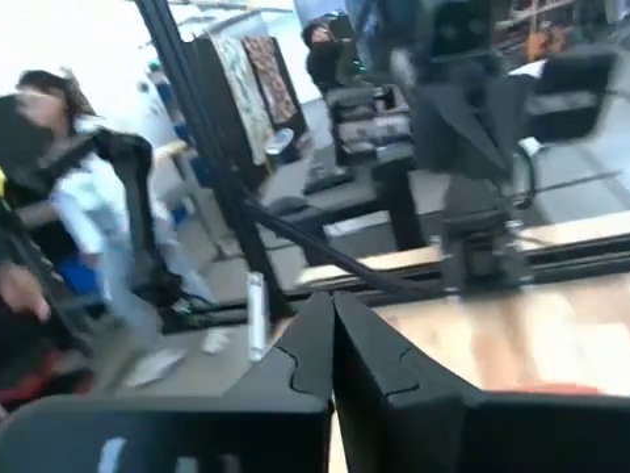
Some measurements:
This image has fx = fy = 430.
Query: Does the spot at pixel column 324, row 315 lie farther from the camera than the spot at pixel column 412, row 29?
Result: No
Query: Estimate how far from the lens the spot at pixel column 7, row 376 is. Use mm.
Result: From the viewpoint of this photo, the spot at pixel column 7, row 376 is 2123 millimeters away.
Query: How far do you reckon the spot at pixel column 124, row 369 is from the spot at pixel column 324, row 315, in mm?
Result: A string stretched from the spot at pixel column 124, row 369 to the spot at pixel column 324, row 315 would measure 2723 millimeters.
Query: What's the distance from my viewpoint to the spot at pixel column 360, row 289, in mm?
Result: The distance from the camera to the spot at pixel column 360, row 289 is 794 millimeters.
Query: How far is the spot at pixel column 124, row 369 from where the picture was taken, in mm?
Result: The distance from the camera to the spot at pixel column 124, row 369 is 2438 millimeters.
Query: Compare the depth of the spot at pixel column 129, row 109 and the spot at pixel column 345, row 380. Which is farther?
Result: Of the spot at pixel column 129, row 109 and the spot at pixel column 345, row 380, the more distant from the viewpoint is the spot at pixel column 129, row 109.
